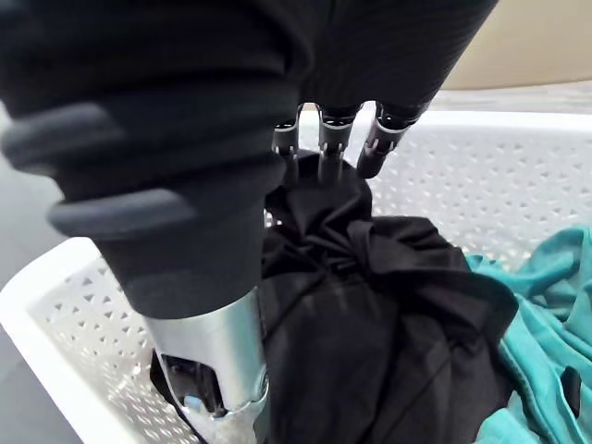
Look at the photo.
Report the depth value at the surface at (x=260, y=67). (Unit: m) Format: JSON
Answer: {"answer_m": 0.048}
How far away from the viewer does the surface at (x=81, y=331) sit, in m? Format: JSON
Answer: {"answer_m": 0.166}
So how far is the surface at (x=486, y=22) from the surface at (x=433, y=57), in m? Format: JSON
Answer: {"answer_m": 0.245}
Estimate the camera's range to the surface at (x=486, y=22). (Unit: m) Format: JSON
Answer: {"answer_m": 0.227}
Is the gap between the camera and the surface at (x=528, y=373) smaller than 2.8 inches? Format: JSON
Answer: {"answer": false}
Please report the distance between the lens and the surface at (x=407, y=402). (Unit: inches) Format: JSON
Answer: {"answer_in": 6.1}
